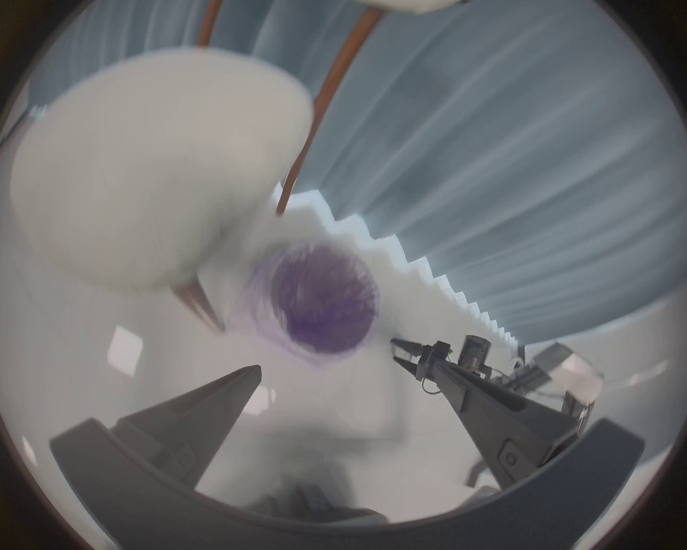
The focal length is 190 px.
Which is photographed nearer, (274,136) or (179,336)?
(274,136)

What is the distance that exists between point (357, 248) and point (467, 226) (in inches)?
16.57

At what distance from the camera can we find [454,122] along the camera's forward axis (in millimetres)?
354

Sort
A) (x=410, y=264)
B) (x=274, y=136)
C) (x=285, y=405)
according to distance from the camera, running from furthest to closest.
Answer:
(x=410, y=264) → (x=285, y=405) → (x=274, y=136)

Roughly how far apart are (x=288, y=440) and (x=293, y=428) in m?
0.038

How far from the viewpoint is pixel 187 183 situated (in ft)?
0.261

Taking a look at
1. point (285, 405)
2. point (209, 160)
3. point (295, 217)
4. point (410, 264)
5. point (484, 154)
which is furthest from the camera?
point (410, 264)

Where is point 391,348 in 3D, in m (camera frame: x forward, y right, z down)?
(0.666, 0.184, 0.278)

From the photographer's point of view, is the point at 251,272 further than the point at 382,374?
No

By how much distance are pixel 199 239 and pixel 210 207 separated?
0.019 metres

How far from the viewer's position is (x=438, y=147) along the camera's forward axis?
42.6 cm

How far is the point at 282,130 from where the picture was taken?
0.133 meters

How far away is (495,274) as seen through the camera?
0.751 metres

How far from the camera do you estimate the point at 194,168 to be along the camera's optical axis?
83 millimetres

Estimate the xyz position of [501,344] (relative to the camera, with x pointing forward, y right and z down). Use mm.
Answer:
(1287, 1420, 623)

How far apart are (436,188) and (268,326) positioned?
61.5 centimetres

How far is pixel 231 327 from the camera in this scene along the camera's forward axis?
42.7 centimetres

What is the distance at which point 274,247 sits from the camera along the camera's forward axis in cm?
55.7

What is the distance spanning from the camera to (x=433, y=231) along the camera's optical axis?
26.63 inches

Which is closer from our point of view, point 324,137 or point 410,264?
point 324,137

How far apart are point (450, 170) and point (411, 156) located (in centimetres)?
11.7

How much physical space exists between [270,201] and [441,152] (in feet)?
1.871

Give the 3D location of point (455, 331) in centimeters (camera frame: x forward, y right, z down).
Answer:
(92.2, 63.1, 31.4)
